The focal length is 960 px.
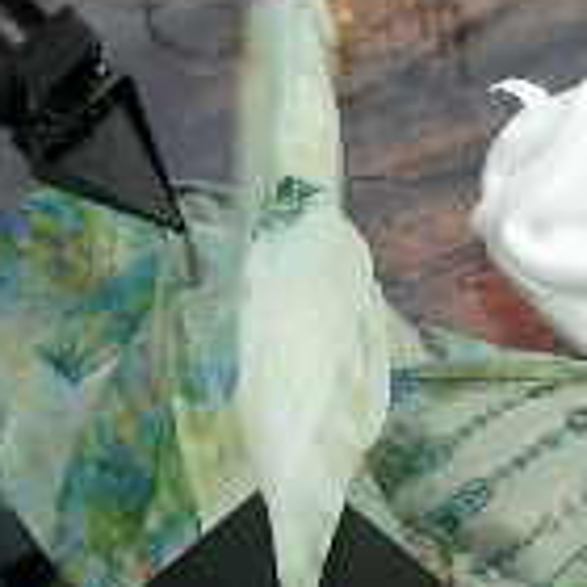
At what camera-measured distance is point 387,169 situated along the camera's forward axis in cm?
68.1

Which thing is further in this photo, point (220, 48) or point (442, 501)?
point (220, 48)

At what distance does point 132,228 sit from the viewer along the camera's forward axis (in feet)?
2.224

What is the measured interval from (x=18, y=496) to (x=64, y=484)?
3.4 cm

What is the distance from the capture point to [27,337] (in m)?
0.608

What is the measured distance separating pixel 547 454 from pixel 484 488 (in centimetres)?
3.5

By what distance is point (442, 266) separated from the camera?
2.011 feet

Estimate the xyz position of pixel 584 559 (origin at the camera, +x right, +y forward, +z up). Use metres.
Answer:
(0.138, 0.447, -0.126)

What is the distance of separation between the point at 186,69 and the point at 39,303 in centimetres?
27.1

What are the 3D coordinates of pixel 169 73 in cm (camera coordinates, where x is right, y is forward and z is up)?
(-10.1, 80.5, 17.8)

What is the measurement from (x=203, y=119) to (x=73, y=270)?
182 mm

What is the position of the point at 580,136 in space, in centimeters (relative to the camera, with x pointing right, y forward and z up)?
(16.0, 55.1, 8.7)

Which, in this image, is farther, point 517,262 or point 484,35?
point 484,35

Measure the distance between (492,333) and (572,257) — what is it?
0.067 metres

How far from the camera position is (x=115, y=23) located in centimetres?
87.4

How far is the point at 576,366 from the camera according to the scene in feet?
1.700

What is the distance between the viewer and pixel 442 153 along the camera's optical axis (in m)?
0.678

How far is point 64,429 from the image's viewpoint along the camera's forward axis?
0.552 meters

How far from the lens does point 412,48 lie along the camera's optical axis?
75.8cm

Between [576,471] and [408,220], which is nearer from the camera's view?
[576,471]

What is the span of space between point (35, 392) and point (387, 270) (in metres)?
0.232
